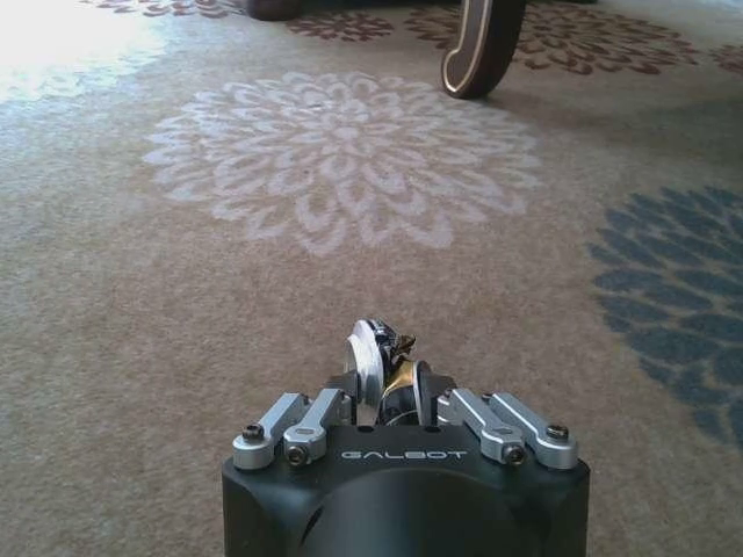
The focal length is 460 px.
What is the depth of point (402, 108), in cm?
59.1
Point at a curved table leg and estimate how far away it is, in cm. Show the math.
Location: (482, 48)
Edges: (458, 38), (512, 56)
Apparent span = sqrt((512 - 458)^2 + (56 - 38)^2) = 57 px
Real span: about 7.4 cm
Depth = focal length * real span / apparent span = 460 * 7.4 / 57 = 59.7 cm
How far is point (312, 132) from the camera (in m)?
0.525
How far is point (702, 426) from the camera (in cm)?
25.6
